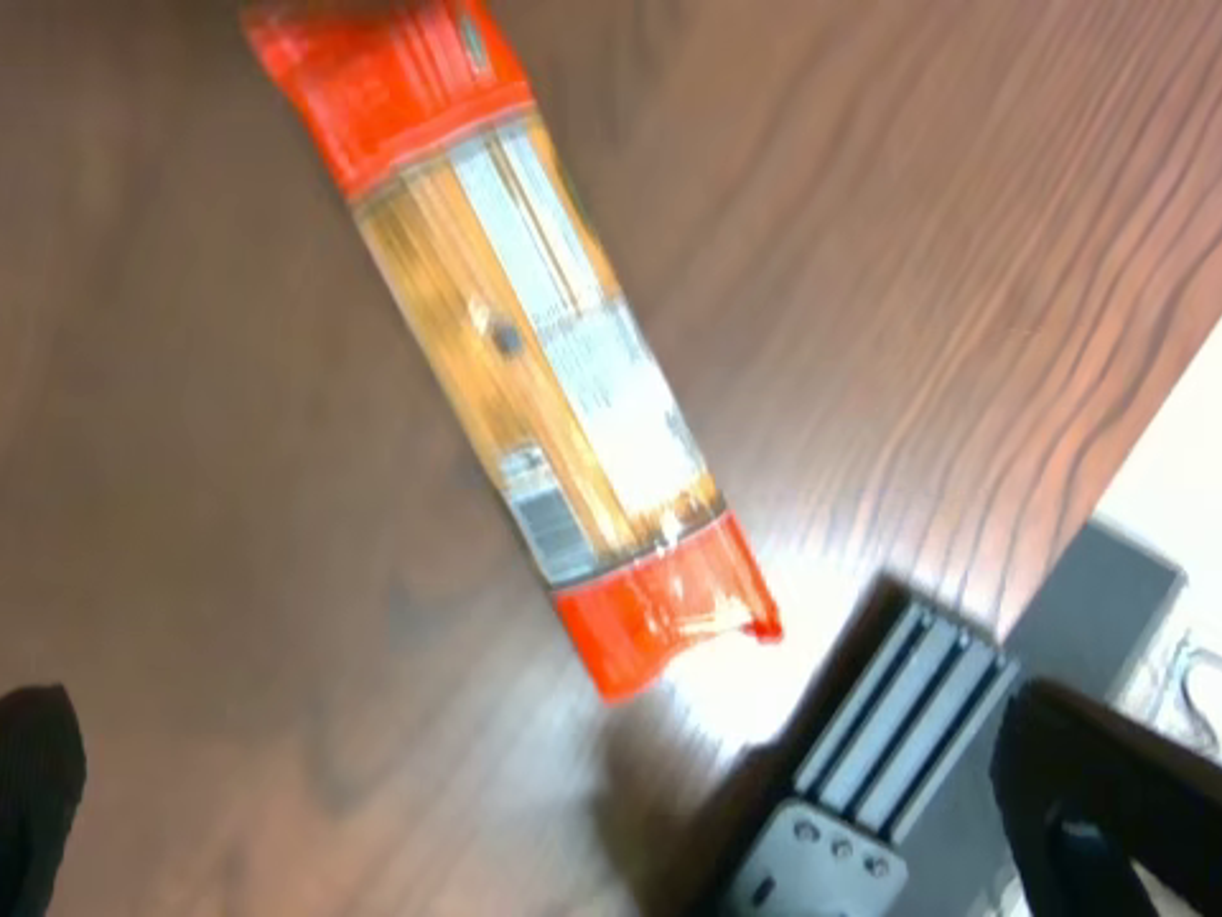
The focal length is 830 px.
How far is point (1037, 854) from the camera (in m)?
0.086
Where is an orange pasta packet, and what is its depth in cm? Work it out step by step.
Location: (403, 80)
Edge pixels: (433, 365), (611, 270)
Size in pixels = √((611 − 433)² + (365 − 270)²) = 202 px
Physical size ≈ 8.2 cm
Distance from the camera = focal length × physical size / size in pixels = 830 × 8.2 / 202 = 33.7 cm
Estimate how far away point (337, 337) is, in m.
0.362
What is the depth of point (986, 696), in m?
0.369
